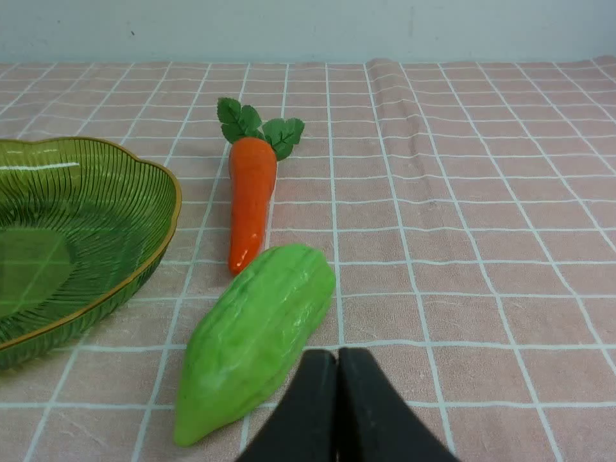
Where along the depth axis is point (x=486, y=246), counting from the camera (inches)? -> 16.2 inches
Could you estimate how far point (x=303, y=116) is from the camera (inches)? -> 23.9 inches
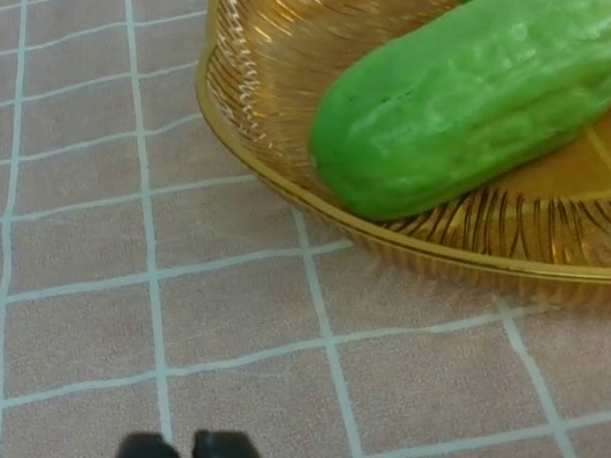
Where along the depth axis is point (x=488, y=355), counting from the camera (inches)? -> 11.3 inches
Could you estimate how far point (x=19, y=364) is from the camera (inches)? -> 11.8 inches
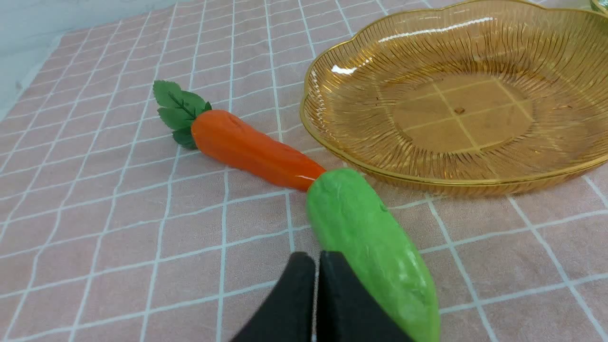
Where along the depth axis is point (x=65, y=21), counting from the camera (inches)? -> 28.6 inches
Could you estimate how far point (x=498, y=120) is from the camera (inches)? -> 13.0 inches
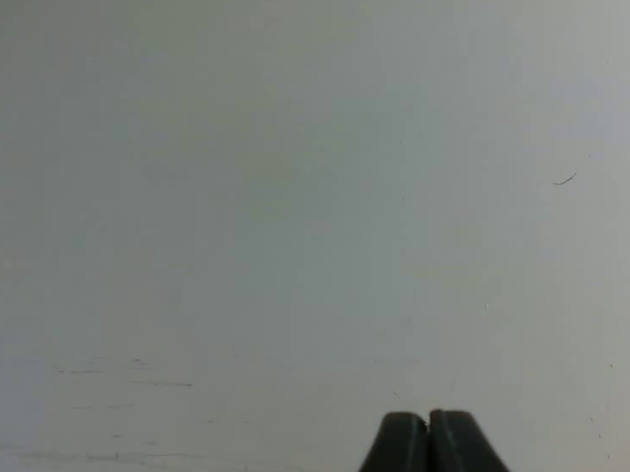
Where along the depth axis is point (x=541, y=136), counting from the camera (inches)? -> 30.1 inches
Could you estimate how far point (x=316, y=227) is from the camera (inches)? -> 34.1 inches
